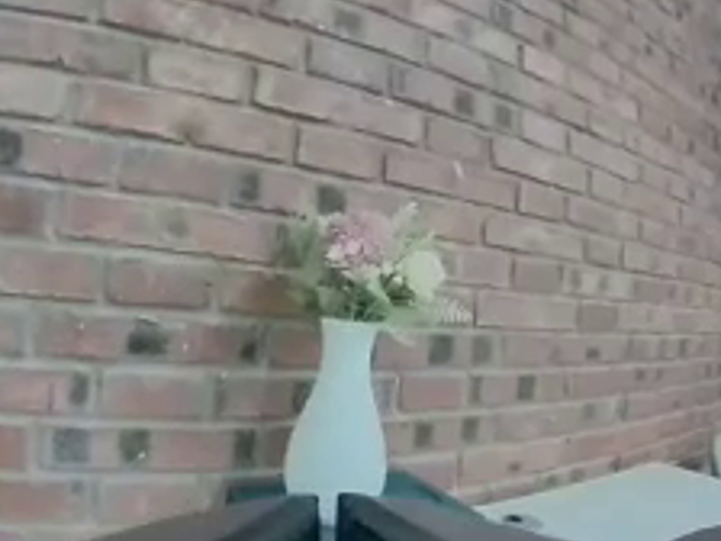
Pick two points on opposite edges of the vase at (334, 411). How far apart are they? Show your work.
True span ≈ 18.0 cm
Edge pixels: (334, 320), (334, 500)
Span in the image = 500 - 320 = 180 px
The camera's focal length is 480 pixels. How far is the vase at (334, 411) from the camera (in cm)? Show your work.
Depth = focal length * true span / span in the image = 480 * 18.0 / 180 = 48.0 cm
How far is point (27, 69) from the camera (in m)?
0.447
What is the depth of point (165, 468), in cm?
50.3
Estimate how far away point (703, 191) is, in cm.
106.5
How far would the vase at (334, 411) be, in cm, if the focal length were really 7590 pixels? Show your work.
Depth = focal length * true span / span in the image = 7590 * 18.0 / 180 = 759.0 cm
